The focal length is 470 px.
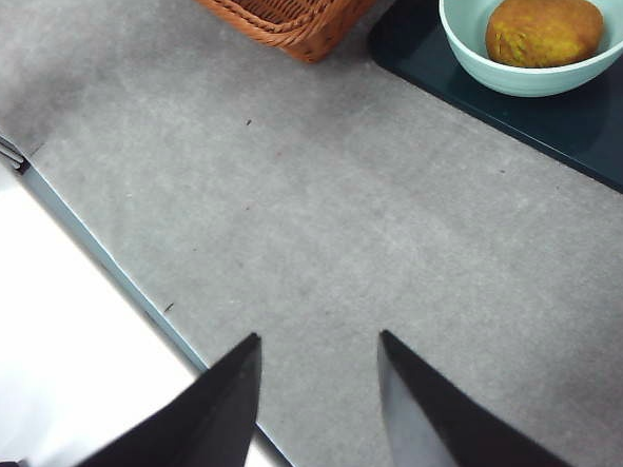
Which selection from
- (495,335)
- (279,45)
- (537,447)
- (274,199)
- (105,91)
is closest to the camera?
(537,447)

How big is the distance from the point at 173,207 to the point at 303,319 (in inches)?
5.69

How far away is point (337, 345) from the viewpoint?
0.303m

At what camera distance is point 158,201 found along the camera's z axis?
1.261 ft

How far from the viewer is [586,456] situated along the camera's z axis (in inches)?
9.66

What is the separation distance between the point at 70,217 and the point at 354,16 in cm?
28.9

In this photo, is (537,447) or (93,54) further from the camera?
(93,54)

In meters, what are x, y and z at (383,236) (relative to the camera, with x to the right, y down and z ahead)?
(0.048, 0.002, 0.319)

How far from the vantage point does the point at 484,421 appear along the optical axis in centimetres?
7.9

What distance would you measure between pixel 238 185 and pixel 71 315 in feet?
0.533

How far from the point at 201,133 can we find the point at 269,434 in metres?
0.241

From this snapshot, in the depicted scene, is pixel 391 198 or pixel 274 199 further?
pixel 274 199

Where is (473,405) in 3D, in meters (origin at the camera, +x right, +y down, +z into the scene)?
(0.029, 0.030, 0.084)

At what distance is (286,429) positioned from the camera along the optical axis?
29.4cm

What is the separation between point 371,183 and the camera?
13.22 inches

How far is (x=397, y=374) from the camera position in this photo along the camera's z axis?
9.6 cm

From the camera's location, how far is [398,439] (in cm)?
10.0

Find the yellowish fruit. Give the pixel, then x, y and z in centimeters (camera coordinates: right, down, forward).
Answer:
[544,27], at (14.2, -12.5, 28.9)
